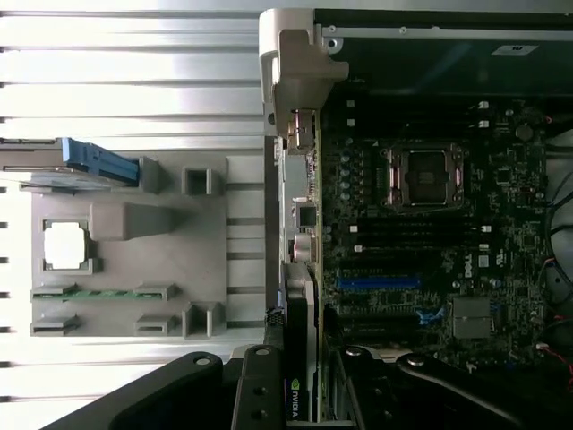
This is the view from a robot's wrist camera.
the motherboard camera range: 0.393 meters
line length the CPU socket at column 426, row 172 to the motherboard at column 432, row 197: 0.029 meters
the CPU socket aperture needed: 0.083 meters
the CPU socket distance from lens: 0.393 meters
